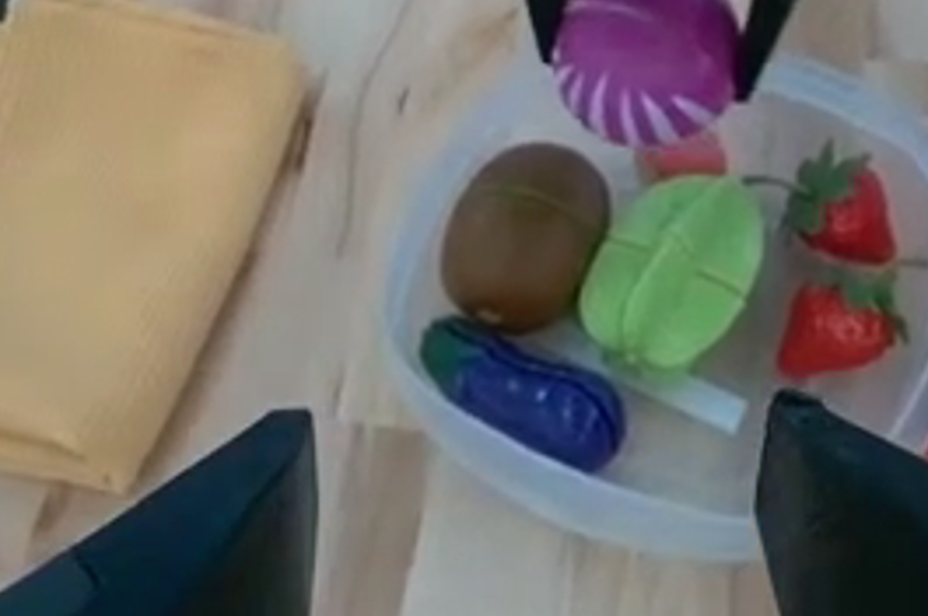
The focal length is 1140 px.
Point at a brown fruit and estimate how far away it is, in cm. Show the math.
Location: (527, 225)
Edge pixels: (485, 324), (560, 147)
Span in pixels = sqrt((560 - 485)^2 + (324 - 147)^2) = 192 px
True span ≈ 6.4 cm
Distance = focal length * true span / span in pixels = 1140 * 6.4 / 192 = 38.0 cm
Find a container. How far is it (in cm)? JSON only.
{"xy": [642, 502], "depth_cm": 30.7}
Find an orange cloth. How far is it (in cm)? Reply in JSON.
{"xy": [12, 327], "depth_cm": 38.7}
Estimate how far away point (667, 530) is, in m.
0.308
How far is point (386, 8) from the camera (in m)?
0.487
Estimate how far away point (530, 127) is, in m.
0.442
